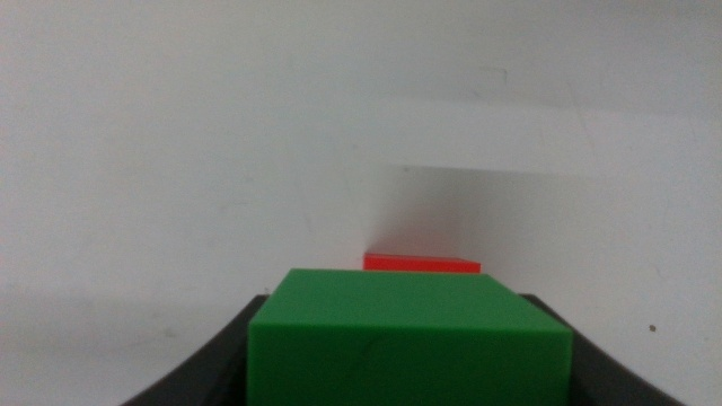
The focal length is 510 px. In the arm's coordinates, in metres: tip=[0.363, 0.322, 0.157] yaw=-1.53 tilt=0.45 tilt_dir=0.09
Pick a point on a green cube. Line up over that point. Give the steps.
Green cube: pixel (377, 338)
Spot straight below the gripper: (389, 337)
Gap right in the picture ≈ -0.003 m
Gap up in the picture ≈ 0.005 m
Picture right, in the arm's axes = (cos(yaw), sin(yaw)) = (cos(-1.53), sin(-1.53)) = (0.041, -0.999)
Picture up, in the arm's axes = (-sin(yaw), cos(yaw)) = (0.999, 0.041)
Move = gap right × picture right + gap up × picture up = -0.003 × (0.041, -0.999) + 0.005 × (0.999, 0.041) = (0.005, 0.003) m
Goal = tip + move = (0.363, 0.322) + (0.005, 0.003) = (0.368, 0.325) m
Length of the move = √(0.005² + 0.003²) = 0.006 m
Already lined up (within 0.02 m)? 0.006 < 0.02, so yes
